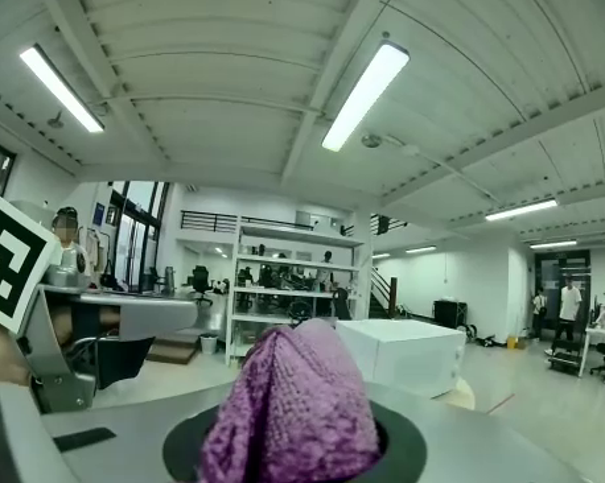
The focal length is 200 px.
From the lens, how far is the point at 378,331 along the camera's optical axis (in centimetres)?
60.7

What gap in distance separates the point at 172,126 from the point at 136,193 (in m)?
4.577

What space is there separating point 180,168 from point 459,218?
573.7 centimetres

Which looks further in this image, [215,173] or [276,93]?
[215,173]

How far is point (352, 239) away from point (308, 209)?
6504 mm

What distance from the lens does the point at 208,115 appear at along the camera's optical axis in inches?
81.12

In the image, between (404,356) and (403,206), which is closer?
(404,356)

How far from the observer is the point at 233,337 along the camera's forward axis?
2.614m

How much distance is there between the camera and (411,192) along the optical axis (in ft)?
9.900

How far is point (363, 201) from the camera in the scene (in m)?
3.717

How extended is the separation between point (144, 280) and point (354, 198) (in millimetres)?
7042

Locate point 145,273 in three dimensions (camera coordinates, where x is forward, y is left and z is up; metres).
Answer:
(5.860, 5.503, -0.950)

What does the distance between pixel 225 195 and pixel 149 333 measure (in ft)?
30.446

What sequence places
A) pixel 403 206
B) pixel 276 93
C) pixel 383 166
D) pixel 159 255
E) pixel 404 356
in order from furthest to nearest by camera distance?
pixel 159 255
pixel 403 206
pixel 383 166
pixel 276 93
pixel 404 356

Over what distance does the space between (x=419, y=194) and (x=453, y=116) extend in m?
1.897

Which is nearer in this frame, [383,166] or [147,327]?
[147,327]

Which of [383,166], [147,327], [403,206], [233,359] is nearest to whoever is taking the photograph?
[147,327]

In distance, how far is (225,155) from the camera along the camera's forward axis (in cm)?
287.5

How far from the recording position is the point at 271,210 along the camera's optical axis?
8.934 meters

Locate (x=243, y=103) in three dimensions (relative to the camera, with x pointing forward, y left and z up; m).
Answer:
(1.921, 0.602, 1.481)

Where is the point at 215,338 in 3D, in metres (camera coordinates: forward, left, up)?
(2.580, 1.298, -1.411)

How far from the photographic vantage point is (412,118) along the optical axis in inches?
73.50

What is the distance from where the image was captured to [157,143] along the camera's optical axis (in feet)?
8.058
